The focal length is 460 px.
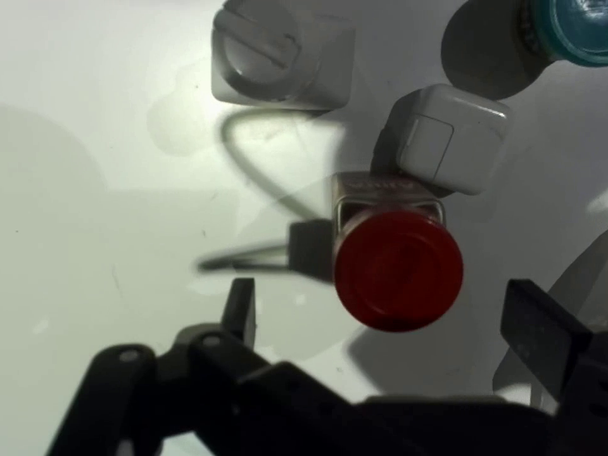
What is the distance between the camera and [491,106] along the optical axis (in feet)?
0.72

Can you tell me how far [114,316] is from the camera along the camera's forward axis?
287mm

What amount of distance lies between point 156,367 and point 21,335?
240 millimetres

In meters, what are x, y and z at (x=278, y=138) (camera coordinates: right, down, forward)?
(-0.014, -0.049, 0.254)

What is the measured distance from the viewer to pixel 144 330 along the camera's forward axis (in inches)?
11.34

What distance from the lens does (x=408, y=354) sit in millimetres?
283

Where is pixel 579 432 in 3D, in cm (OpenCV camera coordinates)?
(4.6, 3.4, 7.8)

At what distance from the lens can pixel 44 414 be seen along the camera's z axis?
0.31m

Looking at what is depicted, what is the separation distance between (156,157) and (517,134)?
0.644 ft

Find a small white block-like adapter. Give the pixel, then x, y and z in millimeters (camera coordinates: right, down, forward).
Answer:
[456, 139], at (73, -42, 223)

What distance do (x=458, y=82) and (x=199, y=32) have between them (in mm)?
137

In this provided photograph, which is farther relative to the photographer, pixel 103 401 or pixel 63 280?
pixel 63 280

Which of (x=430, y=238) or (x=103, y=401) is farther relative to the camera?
(x=430, y=238)

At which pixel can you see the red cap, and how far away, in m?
[399,268], 0.157 m

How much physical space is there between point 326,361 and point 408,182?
0.13m

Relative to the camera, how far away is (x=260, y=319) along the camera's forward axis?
0.28 meters

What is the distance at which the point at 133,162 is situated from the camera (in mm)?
261

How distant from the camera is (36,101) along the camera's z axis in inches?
10.05

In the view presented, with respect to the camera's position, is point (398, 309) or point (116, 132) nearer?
point (398, 309)
